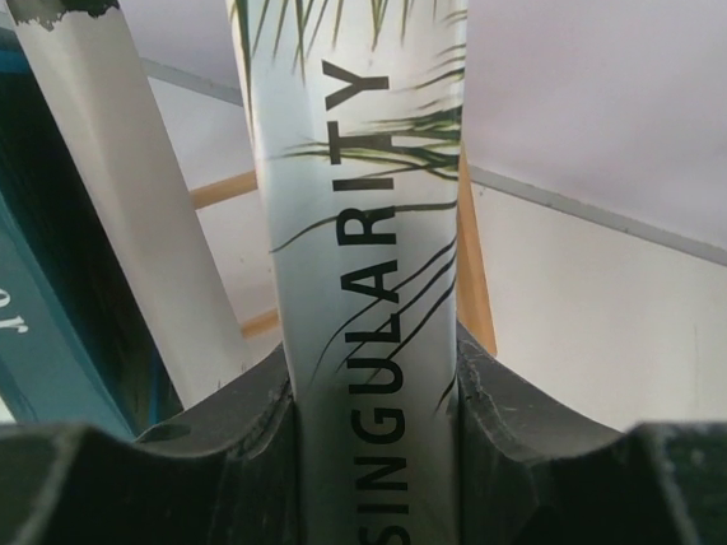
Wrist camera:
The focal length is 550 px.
Q: What's the camera's distance to point (92, 390) in mm? No need to be exact. Spell it out.
A: two hundred fifty-two millimetres
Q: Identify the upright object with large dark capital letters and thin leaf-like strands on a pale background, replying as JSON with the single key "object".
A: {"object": "book"}
Q: Compute the depth of point (341, 273) in camera coordinates. In mm, please. No need to be exact. Spell it out.
A: eighty-nine millimetres
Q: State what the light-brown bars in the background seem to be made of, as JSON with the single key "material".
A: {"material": "wood"}
Q: How far does point (46, 250) lie from the point of view of this shot in mm? No need to be exact. Spell it out.
A: two hundred thirty-two millimetres
Q: Checking: how far is the palm-leaf book at pixel (368, 210) from my camera right now in mm? No need to be exact. Spell it out.
A: eighty-five millimetres
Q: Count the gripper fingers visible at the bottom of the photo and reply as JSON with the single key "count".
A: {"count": 2}
